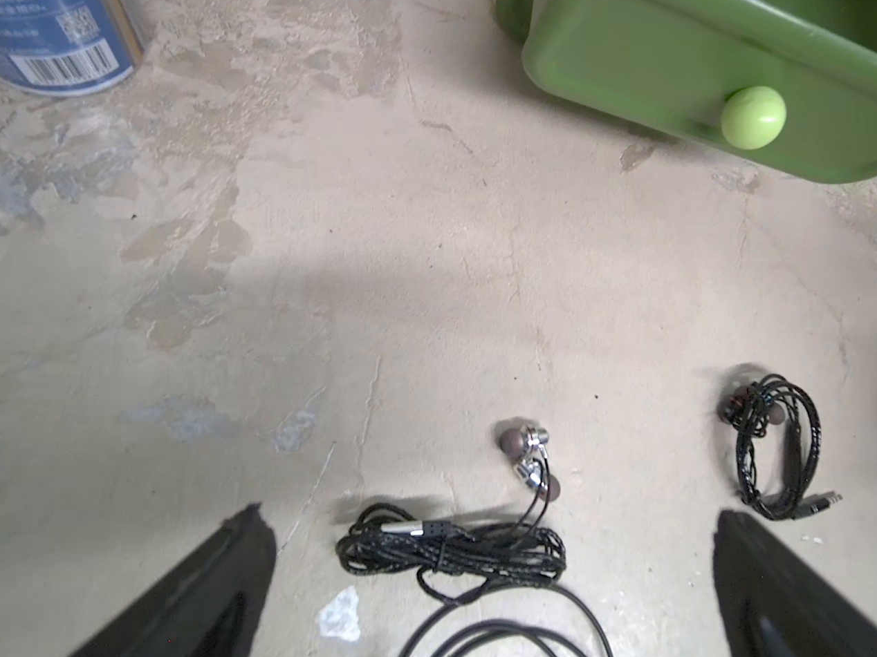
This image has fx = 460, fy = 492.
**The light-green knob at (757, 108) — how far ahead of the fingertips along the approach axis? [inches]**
5.1 inches along the approach axis.

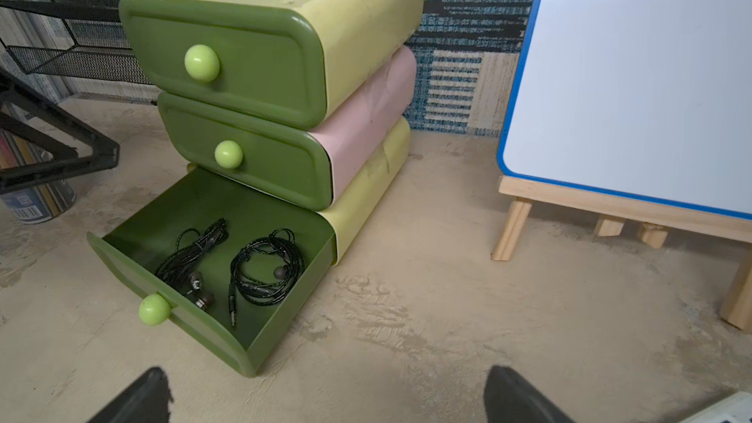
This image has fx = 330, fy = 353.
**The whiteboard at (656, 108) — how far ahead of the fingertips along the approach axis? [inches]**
7.7 inches along the approach axis.

